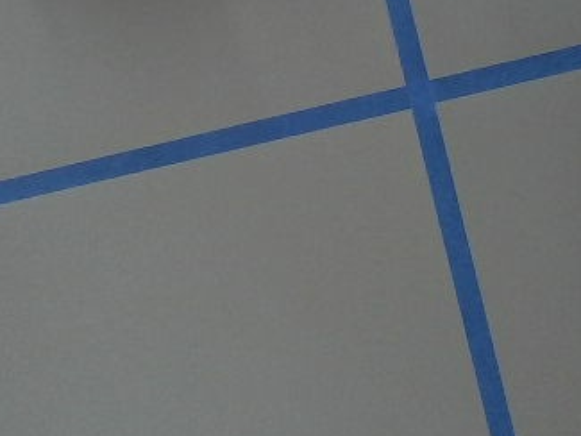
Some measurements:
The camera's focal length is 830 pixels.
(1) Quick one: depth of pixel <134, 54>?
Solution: 14.0 inches
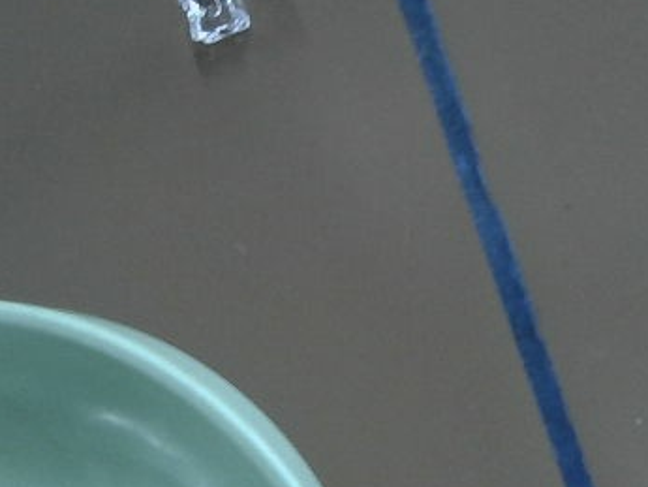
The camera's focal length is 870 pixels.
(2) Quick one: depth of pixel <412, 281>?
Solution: 12.8 inches
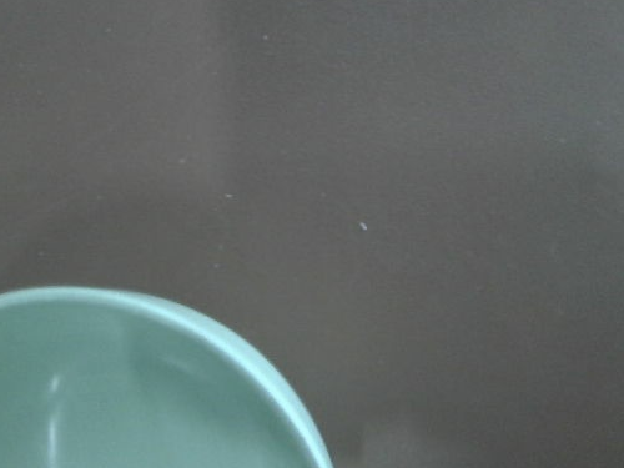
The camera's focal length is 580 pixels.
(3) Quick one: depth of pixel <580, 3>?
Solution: 7.2 inches
